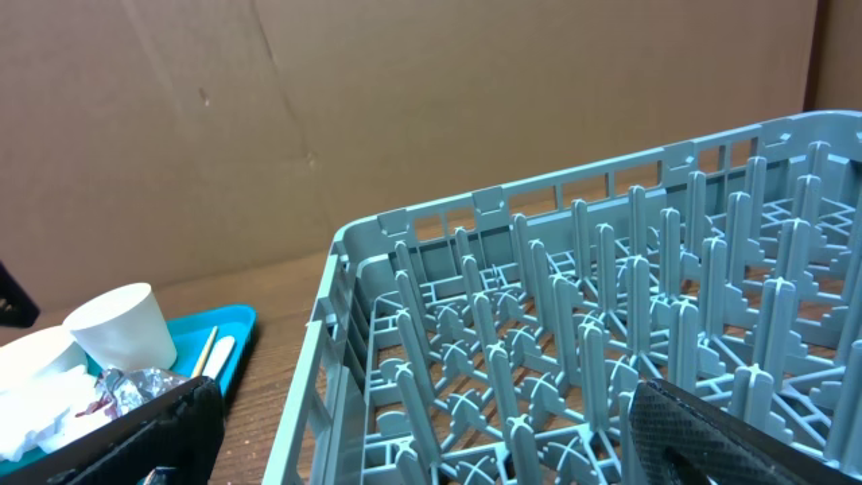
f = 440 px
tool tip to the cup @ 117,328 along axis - 250 mm
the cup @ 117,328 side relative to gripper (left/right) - Left
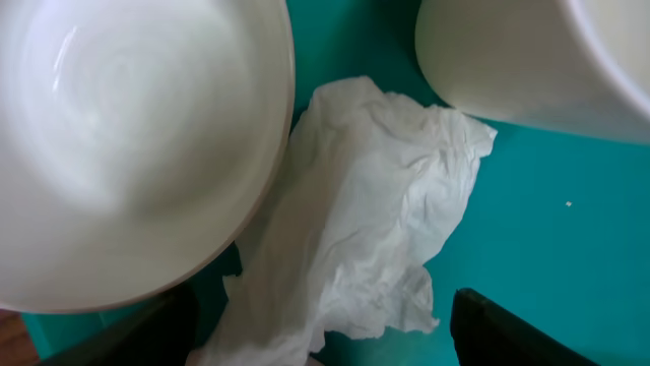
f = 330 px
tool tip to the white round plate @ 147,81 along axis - 53 mm
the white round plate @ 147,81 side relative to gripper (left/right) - Left
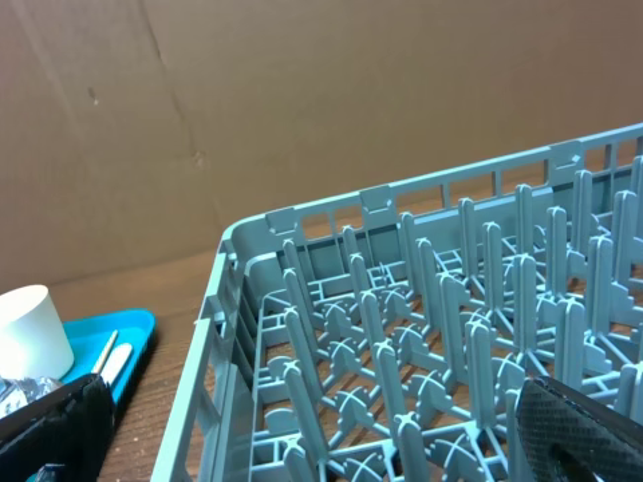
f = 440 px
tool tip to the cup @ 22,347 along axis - 251 mm
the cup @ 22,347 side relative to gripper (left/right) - Left
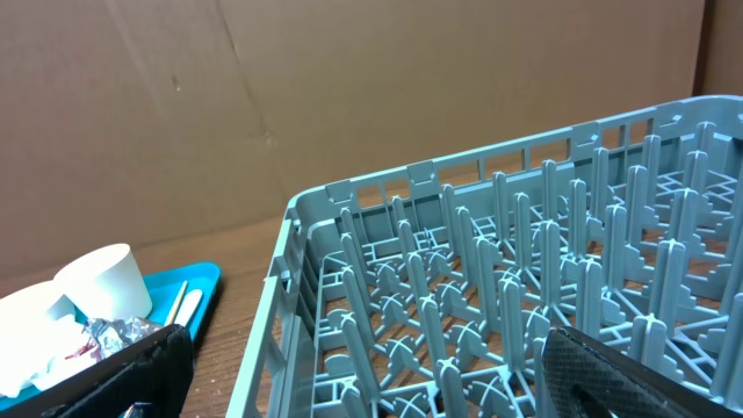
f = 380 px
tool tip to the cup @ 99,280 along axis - 247 mm
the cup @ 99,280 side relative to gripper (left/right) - Left
